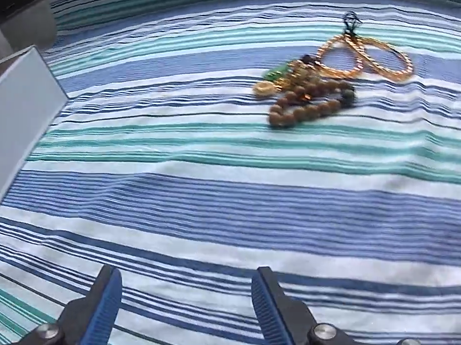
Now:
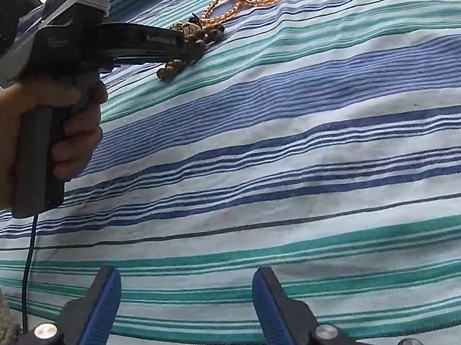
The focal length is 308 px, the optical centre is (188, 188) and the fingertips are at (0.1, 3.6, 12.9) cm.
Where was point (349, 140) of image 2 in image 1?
out of view
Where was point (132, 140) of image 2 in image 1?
[236, 212]
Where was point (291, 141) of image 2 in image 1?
[429, 294]
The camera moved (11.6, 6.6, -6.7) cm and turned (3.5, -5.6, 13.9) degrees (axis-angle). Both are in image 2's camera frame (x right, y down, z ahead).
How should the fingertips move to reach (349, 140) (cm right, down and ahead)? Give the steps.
In image 1: out of view, so can't triangulate
Estimated depth ≈ 16.3 cm
Right of the camera ≈ 9.6 cm
Down from the camera ≈ -2.9 cm
From the fingertips = (right, down, depth) − fingertips = (9.6, -2.9, 16.3) − (0.1, 3.6, 12.9) = (9.5, -6.5, 3.4) cm
Between the fingers? no
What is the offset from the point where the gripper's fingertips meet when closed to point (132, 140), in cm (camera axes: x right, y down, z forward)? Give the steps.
In image 1: (236, 212)
Lens distortion: small
Without the rotation = (236, 212) rotated by (-3.5, 5.6, -13.9) degrees = (274, 215)
Disparity in x = 274 − 132 = 142 px
Pixels from centre = 274 − 188 = 86 px
Depth = (focal length × move right − pixels from centre × move ahead) ÷ disparity = (308 × 11.6 − 86 × (-6.7)) ÷ 142 = (3572.8 − (-576.2)) ÷ 142 = 4149 ÷ 142 = 29.2 cm
Right of the camera ≈ -5.4 cm
Down from the camera ≈ -4.7 cm
From the fingertips = (right, down, depth) − fingertips = (-5.4, -4.7, 29.2) − (0.1, 3.6, 12.9) = (-5.5, -8.3, 16.3) cm
Between the fingers? no
